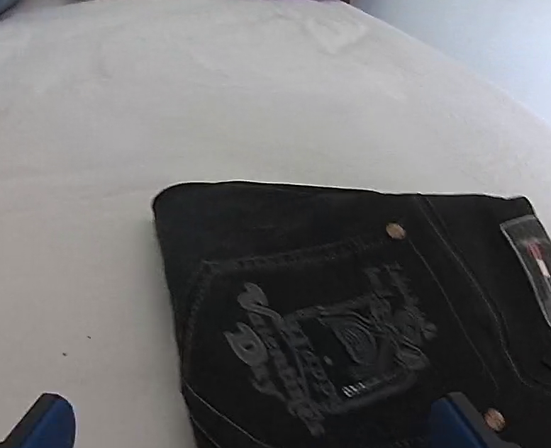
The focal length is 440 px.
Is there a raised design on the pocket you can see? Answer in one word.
Yes
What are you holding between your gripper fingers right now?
Nothing
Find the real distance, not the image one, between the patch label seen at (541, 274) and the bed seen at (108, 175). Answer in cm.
Best guess: 35.4 centimeters.
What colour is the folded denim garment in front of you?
The folded denim garment is black.
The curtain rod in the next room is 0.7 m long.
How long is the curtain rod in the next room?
The curtain rod in the next room is 0.7 m long.
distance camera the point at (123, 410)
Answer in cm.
I'd say 20.2 centimeters.
